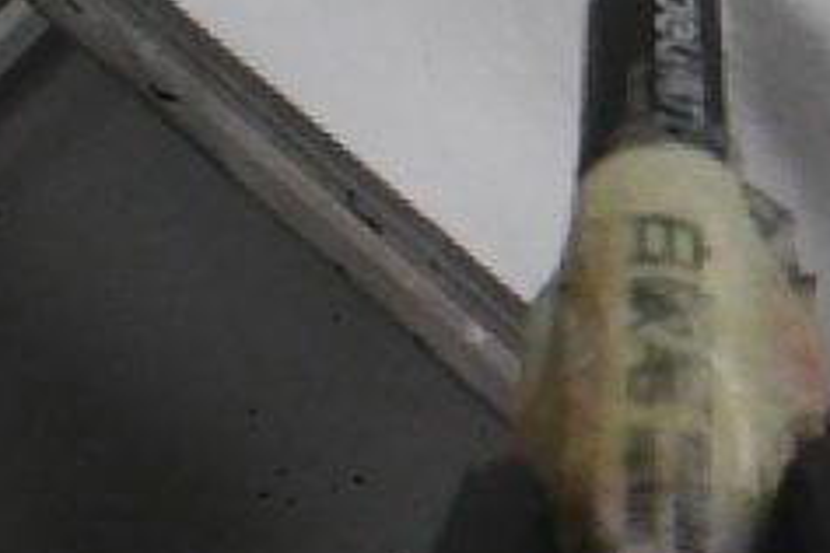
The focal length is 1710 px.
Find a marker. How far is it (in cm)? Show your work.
Location: (674, 376)
Endpoints: (520, 430), (810, 430)
Size in pixels = 810 − 520 = 290 px
Real size ≈ 2.1 cm
Depth = focal length × real size ÷ size in pixels = 1710 × 2.1 ÷ 290 = 12.4 cm
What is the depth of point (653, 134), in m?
0.146
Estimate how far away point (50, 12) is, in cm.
30.9
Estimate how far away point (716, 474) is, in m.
0.116
